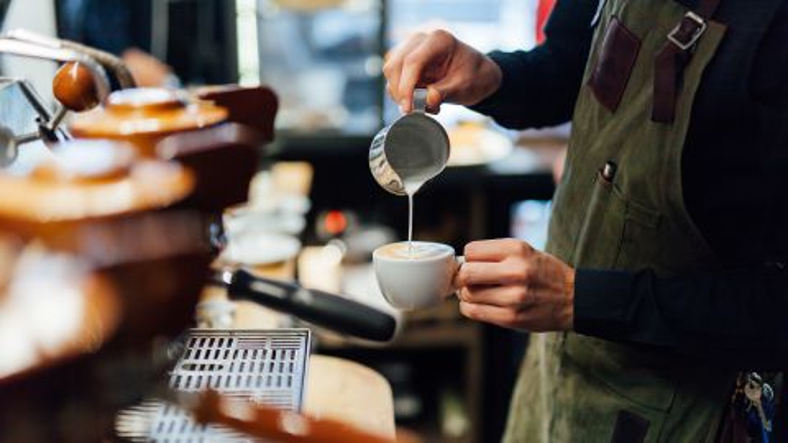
> Roughly how long would you say the black portafilter handle seen at (309, 305) is? No need to be exact.
Approximately 153 mm
> For the white ceramic cup, is its width over 40 mm?
Yes
> For a 30 mm opening, is the stainless steel milk pitcher narrow enough?
No
> Measured side to side, is the black portafilter handle seen at (309, 305) larger than 60 mm?
No
